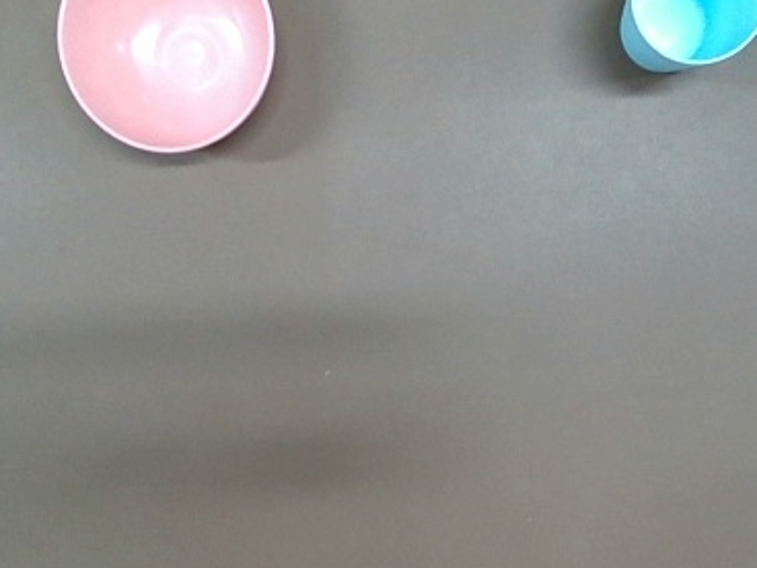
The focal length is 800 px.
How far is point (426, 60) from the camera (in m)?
0.525
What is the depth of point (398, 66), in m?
0.526
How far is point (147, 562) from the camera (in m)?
0.591
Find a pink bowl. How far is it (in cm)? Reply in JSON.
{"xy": [167, 25], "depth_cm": 51.4}
